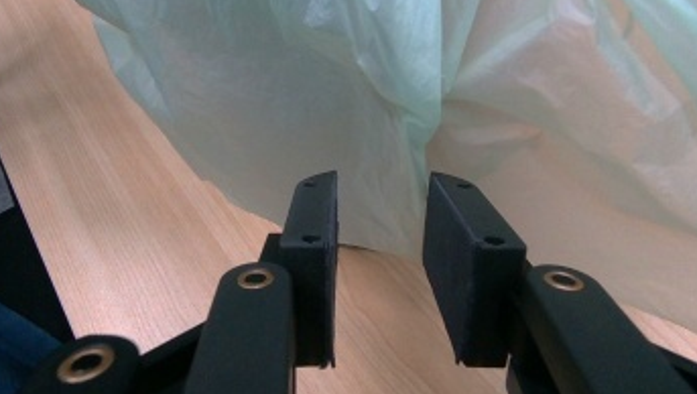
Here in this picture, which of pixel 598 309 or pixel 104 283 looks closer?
pixel 598 309

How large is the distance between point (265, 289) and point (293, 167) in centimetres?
9.9

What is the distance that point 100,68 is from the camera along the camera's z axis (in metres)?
0.310

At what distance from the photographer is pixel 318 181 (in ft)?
0.344

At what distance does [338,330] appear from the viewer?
0.670 ft

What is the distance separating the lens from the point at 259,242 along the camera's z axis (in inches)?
9.07

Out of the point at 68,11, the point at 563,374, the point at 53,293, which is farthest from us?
the point at 68,11

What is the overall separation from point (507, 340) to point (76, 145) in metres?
0.287

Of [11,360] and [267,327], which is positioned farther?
[11,360]

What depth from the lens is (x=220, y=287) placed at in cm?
6.8

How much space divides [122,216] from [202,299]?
0.073m

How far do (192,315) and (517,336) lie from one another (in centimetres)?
17.6

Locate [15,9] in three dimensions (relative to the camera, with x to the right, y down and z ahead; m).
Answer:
(-0.278, -0.157, 0.357)

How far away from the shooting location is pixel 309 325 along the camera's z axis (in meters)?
0.079

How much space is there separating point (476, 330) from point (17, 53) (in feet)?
1.293

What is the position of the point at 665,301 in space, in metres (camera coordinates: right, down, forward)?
(0.134, 0.044, 0.190)

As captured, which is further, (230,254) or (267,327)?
(230,254)

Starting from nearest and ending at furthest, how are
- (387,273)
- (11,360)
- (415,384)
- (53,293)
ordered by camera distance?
(415,384) → (387,273) → (11,360) → (53,293)

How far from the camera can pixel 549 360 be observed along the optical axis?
0.060 meters

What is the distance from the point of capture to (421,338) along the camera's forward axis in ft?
0.657

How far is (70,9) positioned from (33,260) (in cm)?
20.7

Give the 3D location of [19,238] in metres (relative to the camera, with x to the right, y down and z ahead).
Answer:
(-0.227, 0.029, 0.297)

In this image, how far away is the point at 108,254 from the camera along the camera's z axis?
232mm
